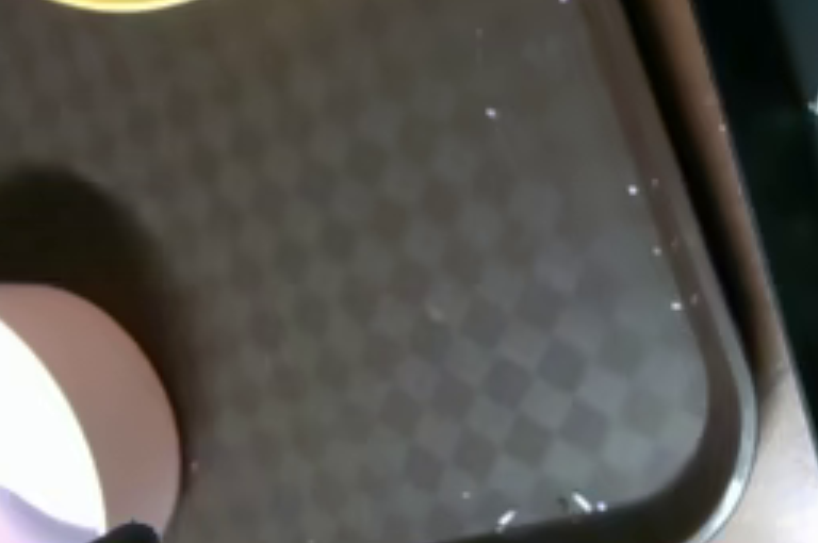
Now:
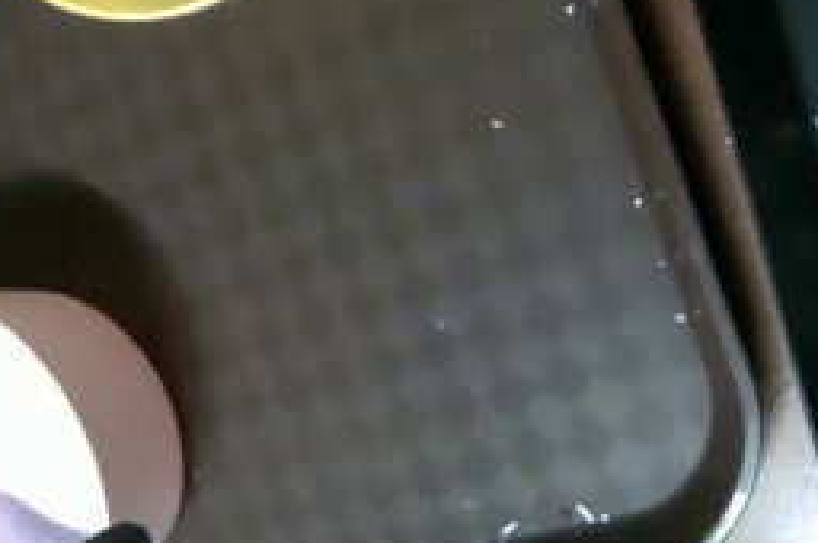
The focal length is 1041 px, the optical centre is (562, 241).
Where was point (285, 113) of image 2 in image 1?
[279, 103]
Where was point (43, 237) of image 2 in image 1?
[37, 231]
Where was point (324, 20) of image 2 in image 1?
[316, 10]
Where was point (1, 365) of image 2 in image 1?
out of view
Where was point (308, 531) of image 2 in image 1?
[305, 523]
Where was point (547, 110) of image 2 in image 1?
[541, 98]
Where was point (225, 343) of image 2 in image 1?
[220, 335]
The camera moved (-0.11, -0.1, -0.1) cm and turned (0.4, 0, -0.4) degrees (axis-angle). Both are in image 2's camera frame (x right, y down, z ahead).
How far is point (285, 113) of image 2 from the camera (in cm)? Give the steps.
Same point in image 1: (279, 103)
Lens distortion: small
Corrected for the turn = (279, 103) rotated by (-0.4, 0, 0.4) degrees = (280, 108)
Parallax in x = 280 - 285 = -5 px, too small to triangulate
Depth ≈ 29.4 cm
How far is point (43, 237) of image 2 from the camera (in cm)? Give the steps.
Same point in image 1: (37, 231)
Lens distortion: small
Corrected for the turn = (37, 231) rotated by (-0.4, 0, 0.4) degrees = (37, 235)
Parallax in x = 37 - 43 = -6 px, too small to triangulate
Depth ≈ 33.7 cm
